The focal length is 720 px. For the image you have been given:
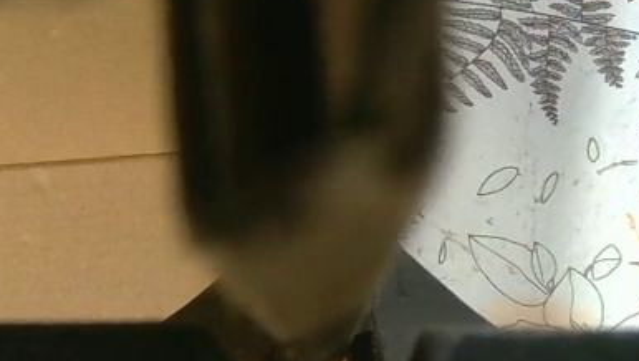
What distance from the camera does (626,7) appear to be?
0.613 feet

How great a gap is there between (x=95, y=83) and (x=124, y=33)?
17 mm

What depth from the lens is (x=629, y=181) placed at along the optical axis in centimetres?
18.8

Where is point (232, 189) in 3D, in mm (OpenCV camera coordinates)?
(-25, 2, 206)

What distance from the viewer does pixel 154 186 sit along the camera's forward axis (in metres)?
0.209

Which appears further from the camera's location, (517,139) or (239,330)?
(517,139)

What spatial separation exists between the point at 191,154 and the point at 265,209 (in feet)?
0.088

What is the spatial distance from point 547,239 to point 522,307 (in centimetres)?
1.9

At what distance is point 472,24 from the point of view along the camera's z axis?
0.636 feet

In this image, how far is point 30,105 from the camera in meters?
0.212

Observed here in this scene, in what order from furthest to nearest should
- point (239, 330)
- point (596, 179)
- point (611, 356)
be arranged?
point (596, 179), point (239, 330), point (611, 356)

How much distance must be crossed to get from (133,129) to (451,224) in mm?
95

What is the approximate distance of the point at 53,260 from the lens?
0.691 ft

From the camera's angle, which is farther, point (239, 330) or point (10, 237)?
point (10, 237)

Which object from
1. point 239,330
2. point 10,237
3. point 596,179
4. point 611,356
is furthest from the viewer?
point 10,237

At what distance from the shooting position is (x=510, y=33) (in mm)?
192

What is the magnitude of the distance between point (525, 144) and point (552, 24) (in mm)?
34

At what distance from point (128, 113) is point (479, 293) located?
11.2 cm

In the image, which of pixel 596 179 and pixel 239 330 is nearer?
pixel 239 330

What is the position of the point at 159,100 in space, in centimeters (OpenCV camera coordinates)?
(-4.7, -2.4, 21.0)

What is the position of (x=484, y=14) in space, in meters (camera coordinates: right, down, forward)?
(0.045, -0.046, 0.193)

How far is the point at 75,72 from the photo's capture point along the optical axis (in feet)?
0.696

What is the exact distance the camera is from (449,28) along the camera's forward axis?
19.5 centimetres
